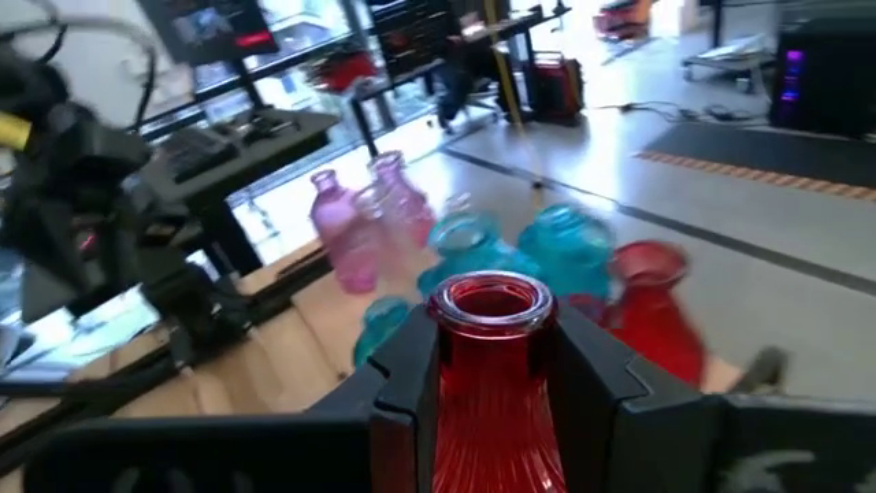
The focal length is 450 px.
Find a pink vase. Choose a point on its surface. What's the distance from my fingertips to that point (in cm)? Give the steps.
Where the fingertips would meet: at (490, 323), depth ~ 10.9 cm
Pink vase: at (342, 226), depth ~ 44.0 cm
Forward = object depth - fingertip depth = 44.0 - 10.9 = 33.1 cm
Right of the fingertips ~ -11.4 cm
Down from the fingertips ~ -3.9 cm
Distance = sqrt(forward**2 + right**2 + down**2) = sqrt(33.1**2 + (-11.4)**2 + (-3.9)**2) = 35.2 cm
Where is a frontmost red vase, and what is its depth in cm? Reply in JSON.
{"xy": [490, 306], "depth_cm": 10.9}
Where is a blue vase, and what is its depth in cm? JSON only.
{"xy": [567, 240], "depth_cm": 31.0}
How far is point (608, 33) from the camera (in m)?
4.437
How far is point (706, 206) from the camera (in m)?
2.049
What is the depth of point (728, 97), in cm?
292.7
